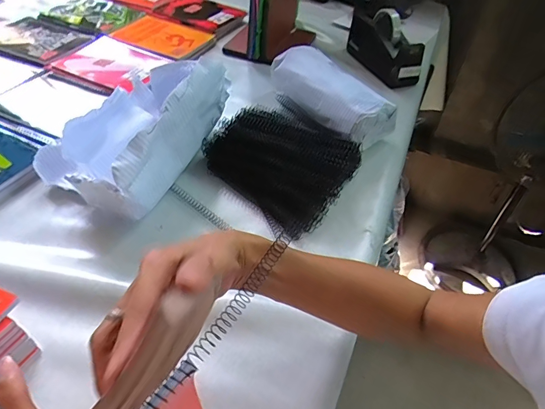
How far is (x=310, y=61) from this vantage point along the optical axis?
733 millimetres

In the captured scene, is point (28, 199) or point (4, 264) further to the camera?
point (28, 199)

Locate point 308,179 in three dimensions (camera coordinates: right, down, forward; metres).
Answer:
(0.053, -0.037, 0.563)

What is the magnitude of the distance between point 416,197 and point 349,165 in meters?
1.301

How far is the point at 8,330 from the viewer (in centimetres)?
39.7

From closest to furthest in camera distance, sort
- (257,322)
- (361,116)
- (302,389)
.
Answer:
(302,389) < (257,322) < (361,116)

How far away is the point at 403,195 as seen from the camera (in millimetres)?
1113

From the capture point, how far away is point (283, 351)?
0.433m

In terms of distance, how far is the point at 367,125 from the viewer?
0.650m

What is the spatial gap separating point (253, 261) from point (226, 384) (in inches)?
6.11

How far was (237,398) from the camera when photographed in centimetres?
39.7

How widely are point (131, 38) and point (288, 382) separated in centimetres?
83.7

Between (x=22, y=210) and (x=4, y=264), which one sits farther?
(x=22, y=210)

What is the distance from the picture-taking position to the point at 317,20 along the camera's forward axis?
1130 millimetres

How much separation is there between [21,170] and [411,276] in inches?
55.36

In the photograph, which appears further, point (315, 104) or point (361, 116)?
point (315, 104)

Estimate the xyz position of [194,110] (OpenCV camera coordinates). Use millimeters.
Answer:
(-112, -136, 568)

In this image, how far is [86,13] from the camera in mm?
1010

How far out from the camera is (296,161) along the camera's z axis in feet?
1.892

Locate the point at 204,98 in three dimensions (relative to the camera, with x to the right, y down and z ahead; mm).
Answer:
(-99, -155, 578)

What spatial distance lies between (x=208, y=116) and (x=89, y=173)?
0.198m

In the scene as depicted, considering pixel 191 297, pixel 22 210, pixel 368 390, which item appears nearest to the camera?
pixel 191 297

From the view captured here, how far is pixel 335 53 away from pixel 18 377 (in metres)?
0.991
